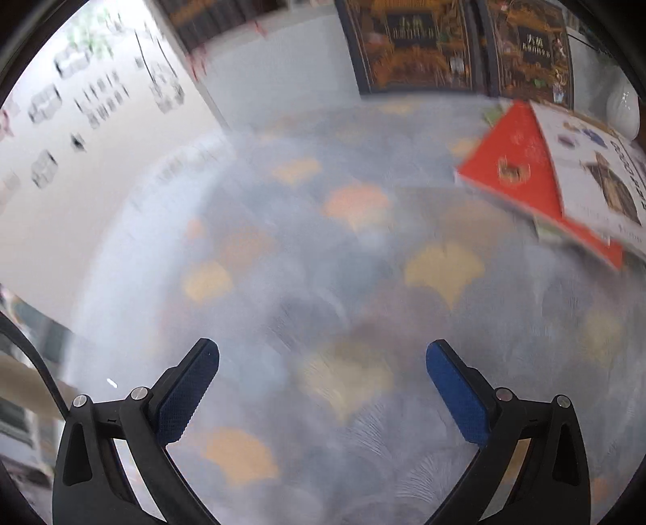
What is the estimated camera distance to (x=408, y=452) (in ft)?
0.346

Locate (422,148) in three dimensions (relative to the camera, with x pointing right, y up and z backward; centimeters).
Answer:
(10.7, 12.7, -22.5)

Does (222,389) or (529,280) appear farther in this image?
(222,389)

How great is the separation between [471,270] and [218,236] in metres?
0.230

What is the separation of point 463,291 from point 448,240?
41 millimetres

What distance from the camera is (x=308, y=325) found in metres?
0.163

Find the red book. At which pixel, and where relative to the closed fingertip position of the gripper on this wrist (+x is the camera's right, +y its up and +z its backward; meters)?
[513,162], offset (0.175, 0.131, -0.029)

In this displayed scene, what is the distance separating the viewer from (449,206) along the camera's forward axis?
176 mm

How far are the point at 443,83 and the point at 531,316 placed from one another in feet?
1.206

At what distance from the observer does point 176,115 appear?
4.748ft

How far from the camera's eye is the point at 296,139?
0.991 ft

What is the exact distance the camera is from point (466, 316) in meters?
0.134

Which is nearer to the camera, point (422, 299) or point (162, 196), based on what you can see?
point (422, 299)

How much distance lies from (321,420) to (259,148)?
34.6 centimetres

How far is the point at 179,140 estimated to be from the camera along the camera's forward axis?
151.6 cm

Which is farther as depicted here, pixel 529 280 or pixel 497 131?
pixel 497 131

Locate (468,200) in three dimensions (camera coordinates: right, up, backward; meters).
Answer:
(0.121, 0.056, -0.174)

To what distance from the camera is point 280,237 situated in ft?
0.689
